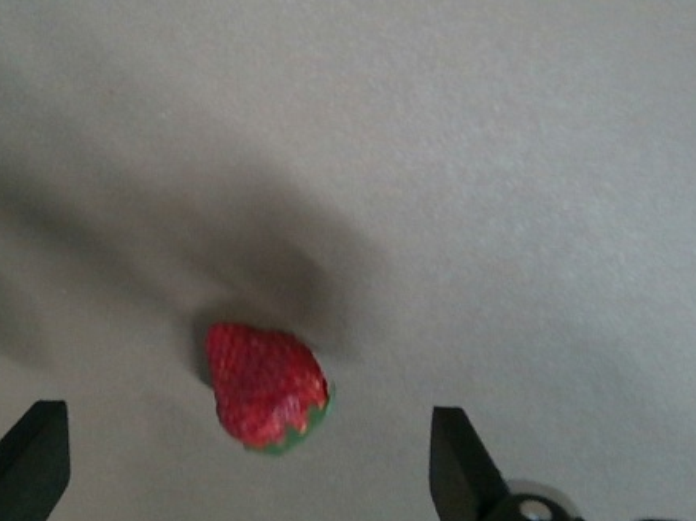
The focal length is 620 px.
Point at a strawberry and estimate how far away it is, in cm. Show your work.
Pixel: (272, 393)
Edges: (260, 330), (282, 452)
Apparent span = sqrt((282 - 260)**2 + (452 - 330)**2) = 124 px
Actual span ~ 3.3 cm
Depth = focal length * actual span / apparent span = 620 * 3.3 / 124 = 16.5 cm
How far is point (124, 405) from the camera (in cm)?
18.3
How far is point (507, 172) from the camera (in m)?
0.170
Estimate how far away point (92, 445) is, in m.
0.186
